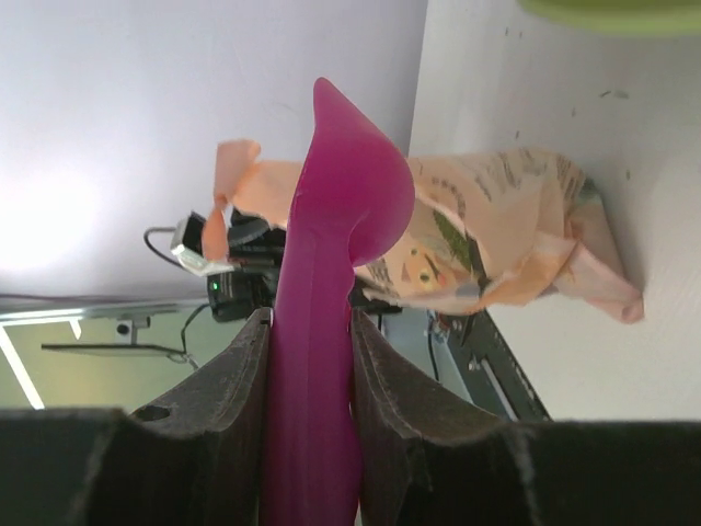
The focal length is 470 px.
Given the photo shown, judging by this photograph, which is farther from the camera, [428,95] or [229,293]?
[428,95]

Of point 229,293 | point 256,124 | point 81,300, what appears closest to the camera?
point 229,293

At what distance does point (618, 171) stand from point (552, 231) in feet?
0.237

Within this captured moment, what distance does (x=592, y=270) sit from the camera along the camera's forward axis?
343 millimetres

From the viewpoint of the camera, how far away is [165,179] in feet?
2.778

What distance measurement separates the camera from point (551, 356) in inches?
17.53

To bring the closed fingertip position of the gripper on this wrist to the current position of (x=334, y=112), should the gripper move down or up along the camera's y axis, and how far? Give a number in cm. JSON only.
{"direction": "up", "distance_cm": 7.5}

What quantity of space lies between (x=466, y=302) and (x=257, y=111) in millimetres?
610

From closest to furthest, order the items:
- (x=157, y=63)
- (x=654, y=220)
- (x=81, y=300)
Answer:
(x=654, y=220) → (x=157, y=63) → (x=81, y=300)

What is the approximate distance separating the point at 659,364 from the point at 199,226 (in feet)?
1.342

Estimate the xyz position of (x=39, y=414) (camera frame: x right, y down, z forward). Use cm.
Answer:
(-2.3, 1.1, 3.3)

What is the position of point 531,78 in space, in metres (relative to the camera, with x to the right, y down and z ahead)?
(0.166, -0.170, 0.445)

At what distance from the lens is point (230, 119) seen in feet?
2.637

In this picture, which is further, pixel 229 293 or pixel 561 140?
pixel 229 293

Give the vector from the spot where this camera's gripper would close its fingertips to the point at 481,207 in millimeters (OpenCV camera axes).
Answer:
(94, -52, 155)

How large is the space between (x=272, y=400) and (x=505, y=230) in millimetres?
231

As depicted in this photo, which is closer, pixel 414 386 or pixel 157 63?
pixel 414 386

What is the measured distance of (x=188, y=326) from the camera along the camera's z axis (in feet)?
3.395

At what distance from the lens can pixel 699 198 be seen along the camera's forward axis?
286 millimetres

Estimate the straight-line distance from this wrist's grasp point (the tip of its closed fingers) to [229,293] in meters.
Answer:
0.407

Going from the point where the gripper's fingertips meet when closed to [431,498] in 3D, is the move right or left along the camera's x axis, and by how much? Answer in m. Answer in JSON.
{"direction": "right", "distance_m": 0.021}

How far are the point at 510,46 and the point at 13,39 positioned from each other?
70.6cm

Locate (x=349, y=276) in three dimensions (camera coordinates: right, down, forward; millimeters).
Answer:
(0, 4, 143)

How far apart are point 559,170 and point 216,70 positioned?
598 mm

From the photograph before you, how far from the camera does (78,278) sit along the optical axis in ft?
3.080

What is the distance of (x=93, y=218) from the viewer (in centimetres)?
86.6

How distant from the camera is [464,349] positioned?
2.059ft
